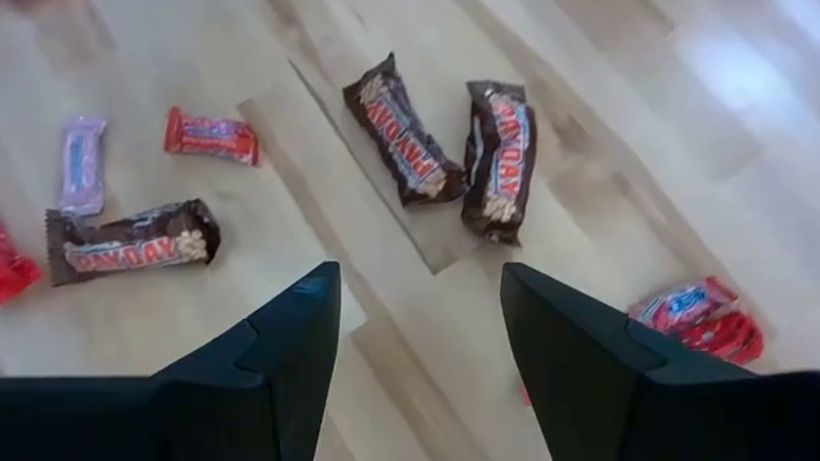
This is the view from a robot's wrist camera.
**Question:** Which direction, right or left, would the red candy at x=196, y=135 travel in this view if relocated to the gripper's other side?
**Answer:** right

**Question:** Trimming one side off the image so that the red candy at x=196, y=135 is cut out, which side goes, the right or left?
**Answer:** left

